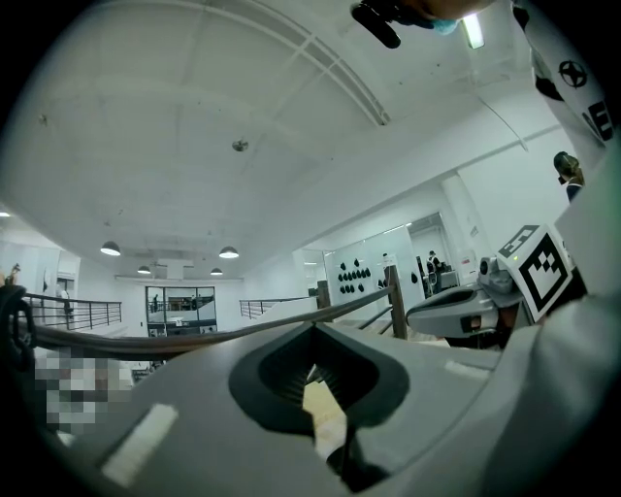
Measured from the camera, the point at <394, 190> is 173 cm away.
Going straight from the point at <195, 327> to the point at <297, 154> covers 606 cm.
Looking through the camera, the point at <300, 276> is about 359 cm away.
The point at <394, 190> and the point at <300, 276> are 273 cm apart.
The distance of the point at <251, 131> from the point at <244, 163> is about 63 cm.
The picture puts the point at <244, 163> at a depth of 226 cm.
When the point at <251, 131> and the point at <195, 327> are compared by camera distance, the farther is the point at <195, 327>.
